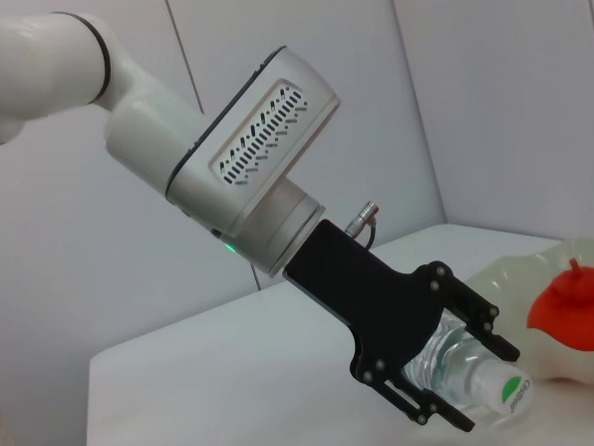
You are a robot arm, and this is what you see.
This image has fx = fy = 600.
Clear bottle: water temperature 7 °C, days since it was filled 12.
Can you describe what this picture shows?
A white robot arm with a black two-fingered gripper reaches around a clear plastic bottle on a white table, next to a pale translucent dish holding a red object.
Tell me the distance from the viewpoint to the bottle located at [472, 379]. Use mm.
Estimated at 397 millimetres.
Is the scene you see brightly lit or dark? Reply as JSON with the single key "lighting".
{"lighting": "bright"}
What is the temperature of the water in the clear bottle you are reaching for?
The water in the bottle is at 7 °C.
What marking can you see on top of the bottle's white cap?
A green patch with lettering
